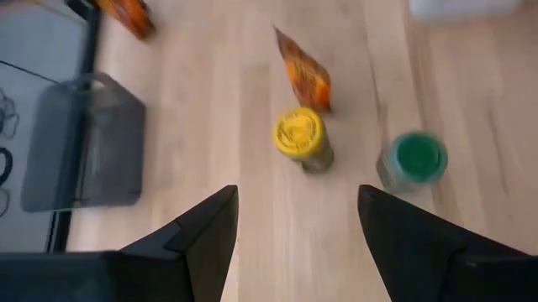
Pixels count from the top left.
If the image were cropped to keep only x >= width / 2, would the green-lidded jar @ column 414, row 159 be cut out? no
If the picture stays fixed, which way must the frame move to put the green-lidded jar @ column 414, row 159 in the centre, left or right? right
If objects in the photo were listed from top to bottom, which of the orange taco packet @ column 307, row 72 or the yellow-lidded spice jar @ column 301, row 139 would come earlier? the orange taco packet
